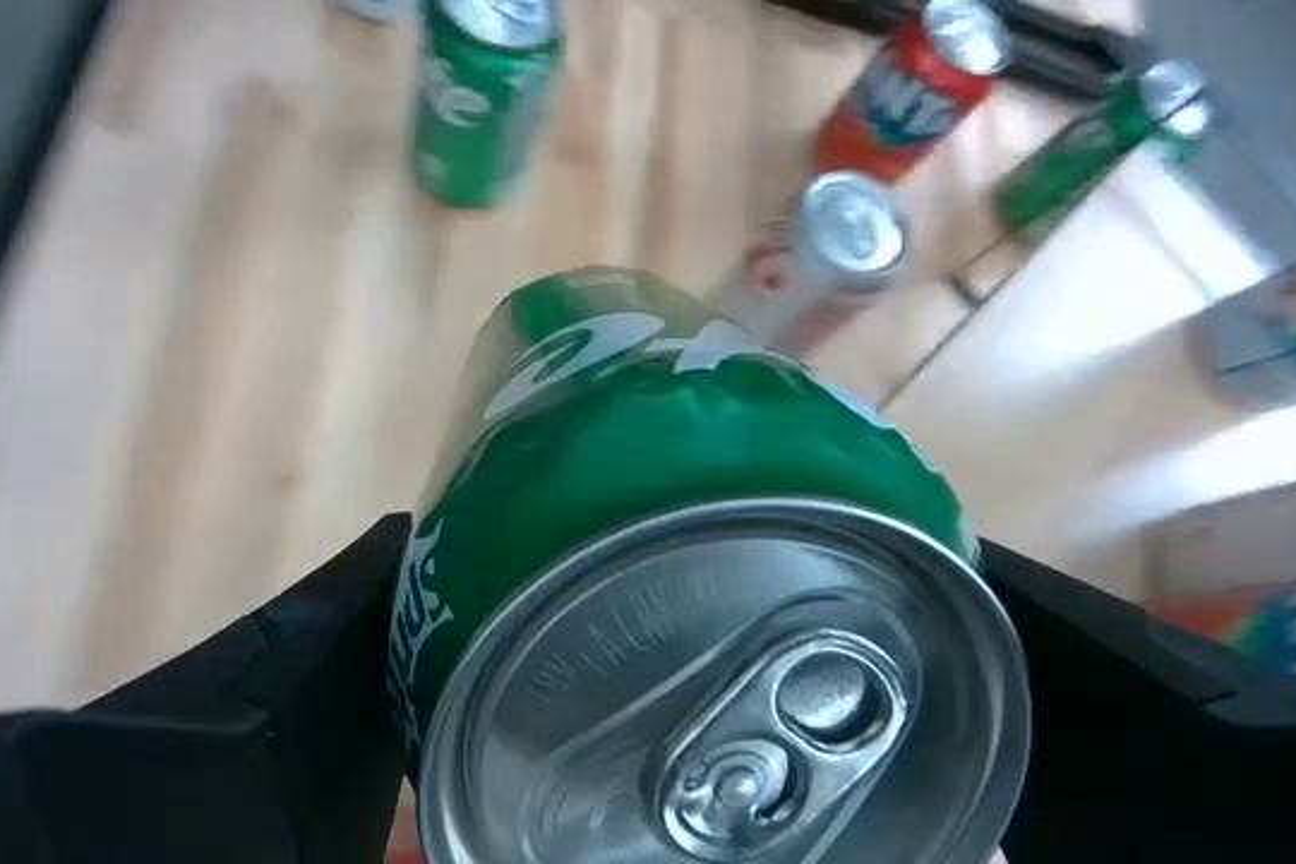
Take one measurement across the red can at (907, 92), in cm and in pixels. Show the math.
Actual size ≈ 6.1 cm
Endpoints: (874, 58), (947, 134)
Size in the image = sqrt((947 - 874)^2 + (134 - 58)^2) = 105 px
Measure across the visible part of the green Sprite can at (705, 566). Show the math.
Actual size ≈ 5.1 cm
Endpoints: (402, 566), (973, 566)
Size in the image = 973 - 402 = 571 px
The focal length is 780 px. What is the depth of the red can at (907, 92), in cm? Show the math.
Depth = focal length * actual size / size in the image = 780 * 6.1 / 105 = 45.3 cm
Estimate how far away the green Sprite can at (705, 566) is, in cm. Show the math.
Depth = focal length * actual size / size in the image = 780 * 5.1 / 571 = 7.0 cm
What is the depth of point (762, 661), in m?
0.06
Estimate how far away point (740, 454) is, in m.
0.07
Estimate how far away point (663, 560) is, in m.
0.06
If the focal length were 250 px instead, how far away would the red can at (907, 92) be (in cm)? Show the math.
Depth = focal length * actual size / size in the image = 250 * 6.1 / 105 = 14.5 cm
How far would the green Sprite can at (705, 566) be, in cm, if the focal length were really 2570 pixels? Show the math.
Depth = focal length * actual size / size in the image = 2570 * 5.1 / 571 = 23.0 cm
